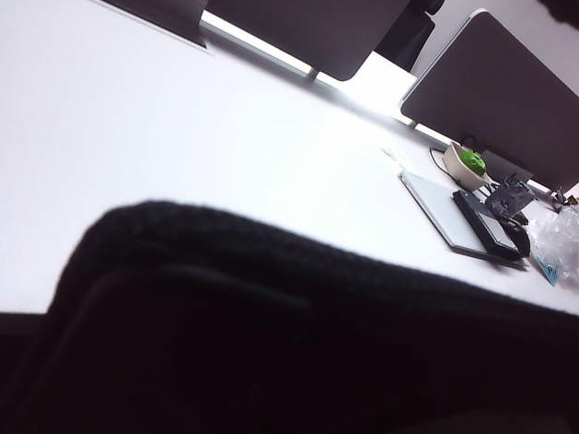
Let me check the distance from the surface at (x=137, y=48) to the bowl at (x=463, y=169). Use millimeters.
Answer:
Approximately 894 mm.
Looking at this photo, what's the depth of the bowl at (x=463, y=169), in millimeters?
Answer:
Approximately 1166 mm.
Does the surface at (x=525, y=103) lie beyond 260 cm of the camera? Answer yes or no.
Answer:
No.
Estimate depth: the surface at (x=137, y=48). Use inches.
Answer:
Approximately 25.6 in.
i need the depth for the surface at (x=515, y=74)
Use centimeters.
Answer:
Approximately 129.9 cm.
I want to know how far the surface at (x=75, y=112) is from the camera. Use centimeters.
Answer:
Approximately 45.4 cm.
